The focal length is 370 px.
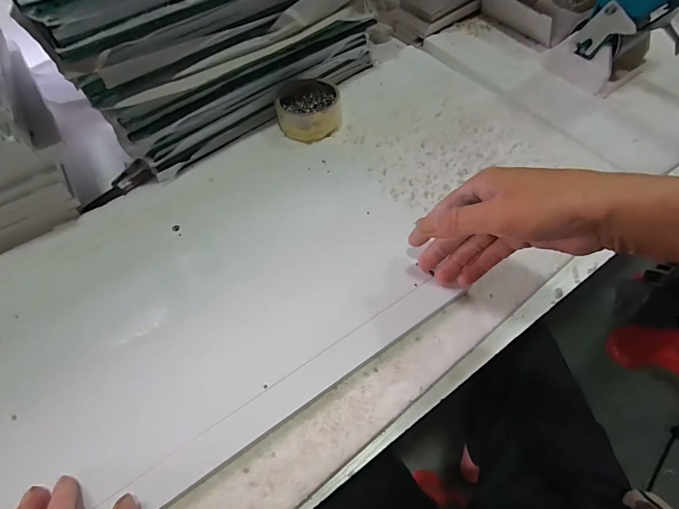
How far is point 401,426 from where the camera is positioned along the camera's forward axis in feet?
1.05

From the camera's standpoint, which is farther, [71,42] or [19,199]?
[19,199]

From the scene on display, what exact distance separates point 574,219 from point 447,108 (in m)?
0.34

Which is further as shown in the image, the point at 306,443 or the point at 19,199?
the point at 19,199

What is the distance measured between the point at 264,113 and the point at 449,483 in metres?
1.01

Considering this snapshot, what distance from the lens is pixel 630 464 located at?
3.789ft

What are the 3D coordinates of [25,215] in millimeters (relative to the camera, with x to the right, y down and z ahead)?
(-360, -44, 424)

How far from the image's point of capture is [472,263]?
1.114ft

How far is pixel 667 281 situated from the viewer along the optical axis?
0.25 metres

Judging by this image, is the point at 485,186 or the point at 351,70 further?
the point at 351,70

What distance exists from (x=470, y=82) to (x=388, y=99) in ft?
0.43

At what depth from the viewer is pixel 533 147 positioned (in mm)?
475

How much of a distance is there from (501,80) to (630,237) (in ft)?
1.32

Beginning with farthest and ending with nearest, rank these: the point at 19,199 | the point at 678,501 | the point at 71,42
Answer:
the point at 678,501
the point at 19,199
the point at 71,42

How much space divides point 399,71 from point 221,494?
0.57 m

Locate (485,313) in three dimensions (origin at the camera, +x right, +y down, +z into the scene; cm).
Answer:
(14.0, 5.7, 35.5)

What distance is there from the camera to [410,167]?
0.46 metres

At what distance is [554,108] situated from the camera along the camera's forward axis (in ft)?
1.71

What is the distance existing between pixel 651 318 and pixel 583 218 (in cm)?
9.9

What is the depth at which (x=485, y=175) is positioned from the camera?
288mm

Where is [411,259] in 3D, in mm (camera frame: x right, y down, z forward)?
(72, 5, 372)

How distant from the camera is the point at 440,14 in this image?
0.60 meters

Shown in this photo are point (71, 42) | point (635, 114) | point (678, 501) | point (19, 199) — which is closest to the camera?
point (71, 42)
